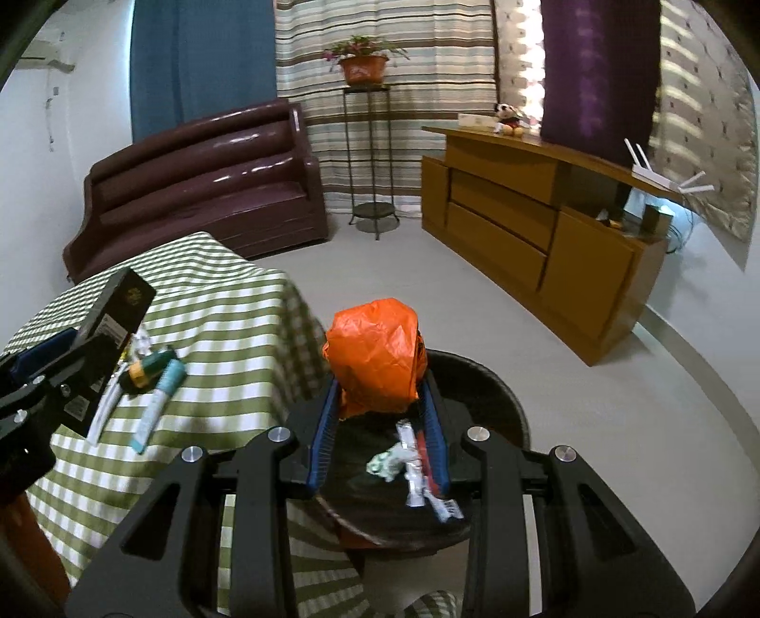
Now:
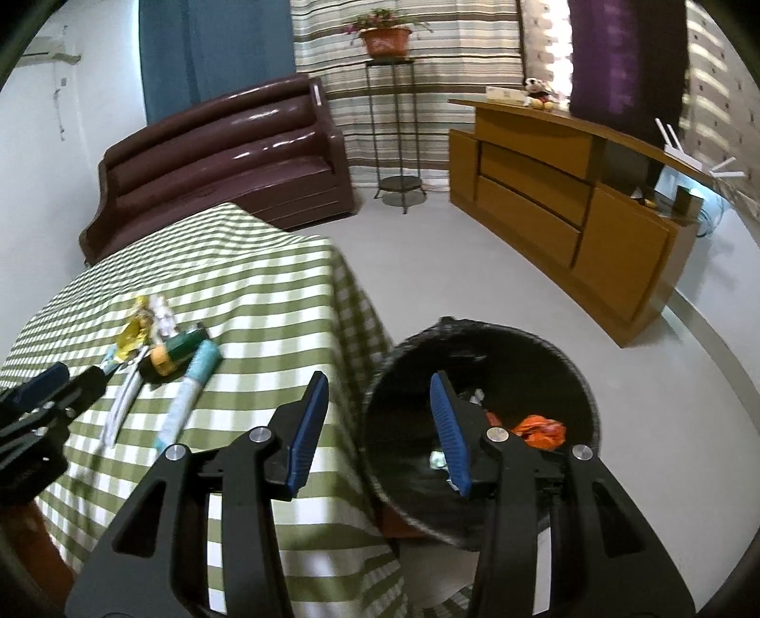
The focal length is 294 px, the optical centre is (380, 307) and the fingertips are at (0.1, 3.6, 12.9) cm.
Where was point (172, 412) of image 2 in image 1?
[145, 417]
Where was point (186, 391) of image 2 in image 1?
[157, 400]
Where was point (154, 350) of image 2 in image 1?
[132, 366]
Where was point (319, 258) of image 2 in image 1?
[272, 291]
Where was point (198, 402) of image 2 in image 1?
[166, 409]
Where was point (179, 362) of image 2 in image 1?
[152, 376]
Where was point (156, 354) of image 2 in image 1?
[133, 369]
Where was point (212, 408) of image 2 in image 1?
[176, 414]
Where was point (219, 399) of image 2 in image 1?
[182, 407]
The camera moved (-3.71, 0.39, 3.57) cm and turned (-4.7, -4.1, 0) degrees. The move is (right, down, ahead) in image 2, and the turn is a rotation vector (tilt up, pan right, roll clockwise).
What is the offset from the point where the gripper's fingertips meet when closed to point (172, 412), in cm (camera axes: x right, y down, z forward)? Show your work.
Match in image 1: (145, 417)
Lens distortion: too large to triangulate
Depth ≈ 14.5 cm
Right of the camera ≈ -13.5 cm
Down from the camera ≈ 6.8 cm
From the fingertips = (right, down, depth) − fingertips = (-13.5, 6.8, 14.5) − (0.1, 3.6, 12.9) = (-13.6, 3.2, 1.6) cm
Between the fingers? no
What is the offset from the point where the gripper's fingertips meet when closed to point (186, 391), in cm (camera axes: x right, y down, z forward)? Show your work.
Match in image 1: (157, 400)
Lens distortion: too large to triangulate
Depth ≈ 15.4 cm
Right of the camera ≈ -12.6 cm
Down from the camera ≈ 5.4 cm
From the fingertips = (right, down, depth) − fingertips = (-12.6, 5.4, 15.4) − (0.1, 3.6, 12.9) = (-12.7, 1.8, 2.5) cm
Between the fingers? no
